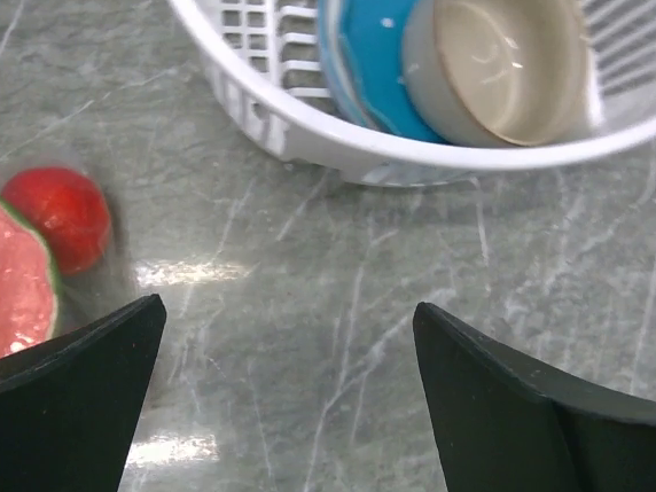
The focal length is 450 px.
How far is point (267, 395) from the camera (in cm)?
37.7
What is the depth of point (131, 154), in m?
0.382
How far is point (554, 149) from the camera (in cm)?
26.0
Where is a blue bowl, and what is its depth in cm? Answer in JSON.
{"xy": [369, 59], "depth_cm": 32.4}
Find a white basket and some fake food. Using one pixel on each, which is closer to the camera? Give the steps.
White basket: pixel (397, 150), depth ~ 24.7 cm
Fake food: pixel (56, 215), depth ~ 30.3 cm
Comparison: 24.7 < 30.3
Closer: white basket
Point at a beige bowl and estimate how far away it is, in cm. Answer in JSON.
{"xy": [502, 52], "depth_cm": 36.4}
